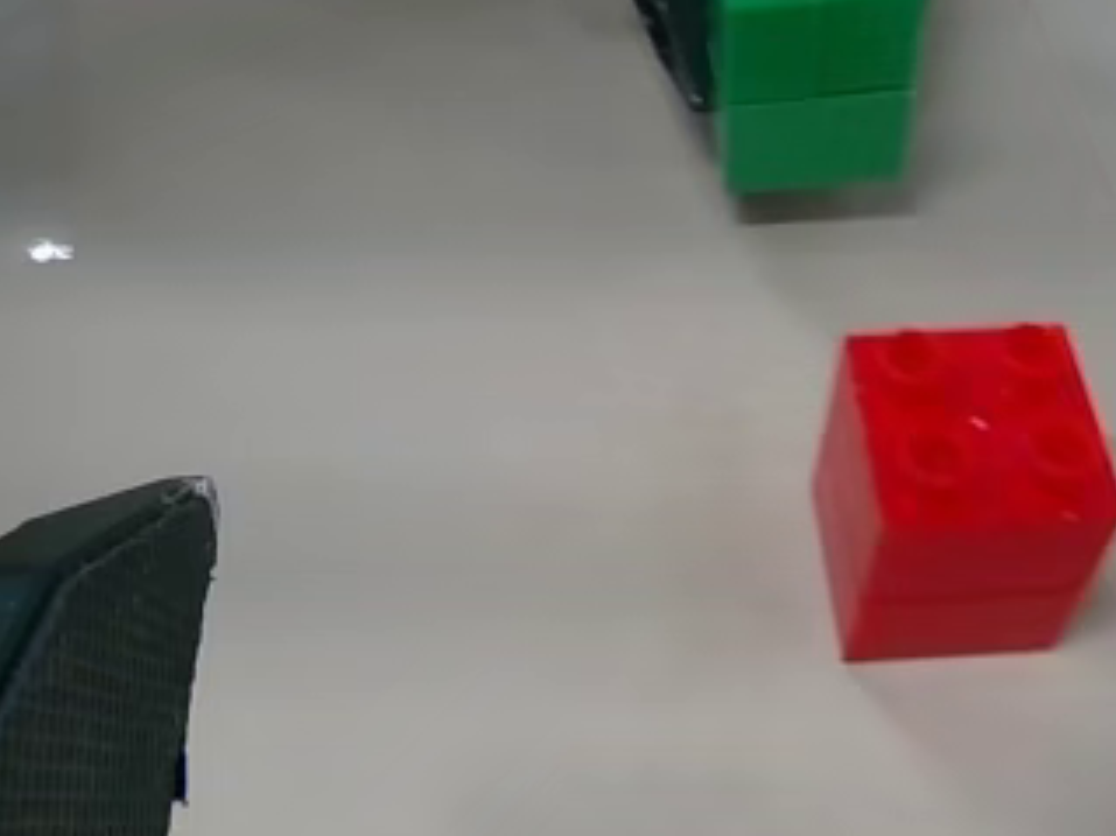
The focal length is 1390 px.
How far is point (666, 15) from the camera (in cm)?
23.8
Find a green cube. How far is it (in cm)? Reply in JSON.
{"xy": [834, 141], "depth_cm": 23.1}
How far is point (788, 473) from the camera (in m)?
0.213
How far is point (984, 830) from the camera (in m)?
0.177
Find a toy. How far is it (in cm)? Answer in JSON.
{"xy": [967, 480], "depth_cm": 17.1}
